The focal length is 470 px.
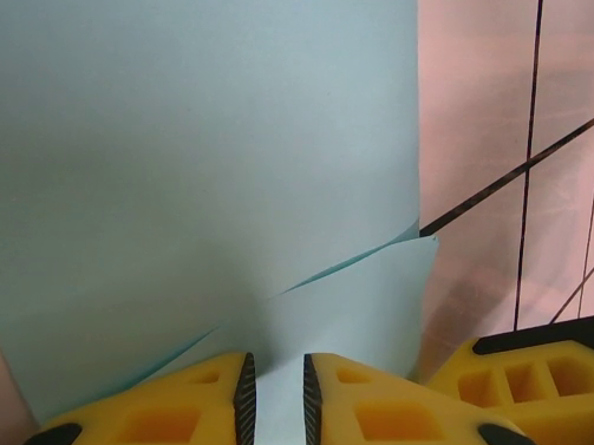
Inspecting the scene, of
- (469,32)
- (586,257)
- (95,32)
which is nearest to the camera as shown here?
(95,32)

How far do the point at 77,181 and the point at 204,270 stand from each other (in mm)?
28

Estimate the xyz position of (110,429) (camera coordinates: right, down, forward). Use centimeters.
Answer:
(-2.5, 2.8, 6.2)

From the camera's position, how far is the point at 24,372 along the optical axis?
2.54 inches

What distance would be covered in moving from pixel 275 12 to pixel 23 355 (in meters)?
0.069

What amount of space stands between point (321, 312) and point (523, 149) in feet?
0.377

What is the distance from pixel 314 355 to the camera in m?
0.088

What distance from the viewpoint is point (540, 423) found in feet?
0.403

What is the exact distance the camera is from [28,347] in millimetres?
64

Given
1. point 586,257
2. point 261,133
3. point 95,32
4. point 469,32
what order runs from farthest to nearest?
point 586,257, point 469,32, point 261,133, point 95,32

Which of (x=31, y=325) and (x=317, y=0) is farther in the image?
(x=317, y=0)

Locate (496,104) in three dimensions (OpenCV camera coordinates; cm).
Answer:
(6.5, -3.9, 15.4)

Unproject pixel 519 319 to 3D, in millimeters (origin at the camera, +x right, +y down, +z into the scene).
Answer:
(99, 43, 215)

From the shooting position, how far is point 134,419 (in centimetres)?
6.7

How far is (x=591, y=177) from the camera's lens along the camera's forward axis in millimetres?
252

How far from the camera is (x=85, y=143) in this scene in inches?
2.51

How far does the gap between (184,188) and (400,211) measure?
0.068 m

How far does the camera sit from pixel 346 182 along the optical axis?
10.7cm

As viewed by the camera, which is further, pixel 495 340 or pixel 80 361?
pixel 495 340

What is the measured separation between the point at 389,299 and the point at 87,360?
0.082 meters

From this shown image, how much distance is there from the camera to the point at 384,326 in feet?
0.432

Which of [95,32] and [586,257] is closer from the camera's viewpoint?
[95,32]

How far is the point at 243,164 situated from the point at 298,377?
54 millimetres
